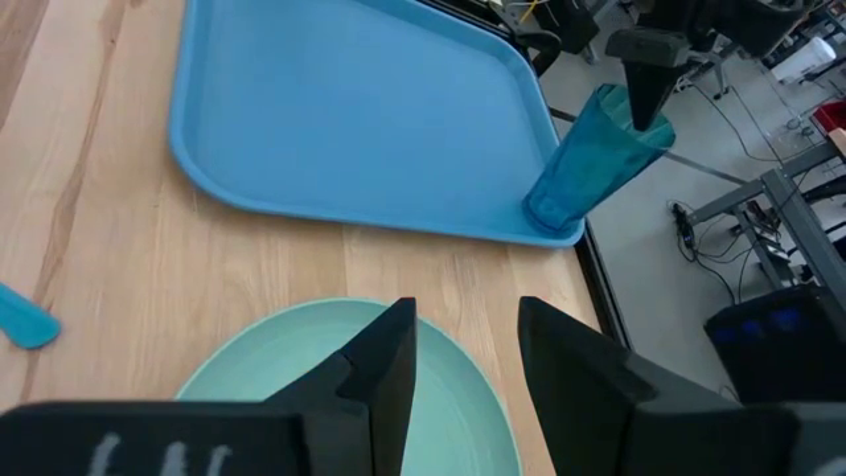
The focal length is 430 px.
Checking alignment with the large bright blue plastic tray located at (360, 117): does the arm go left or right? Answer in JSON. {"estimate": "left"}
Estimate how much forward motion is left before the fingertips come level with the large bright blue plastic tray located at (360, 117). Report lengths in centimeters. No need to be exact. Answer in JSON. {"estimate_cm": 36}
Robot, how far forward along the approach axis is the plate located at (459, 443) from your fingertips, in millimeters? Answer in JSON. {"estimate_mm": 148}
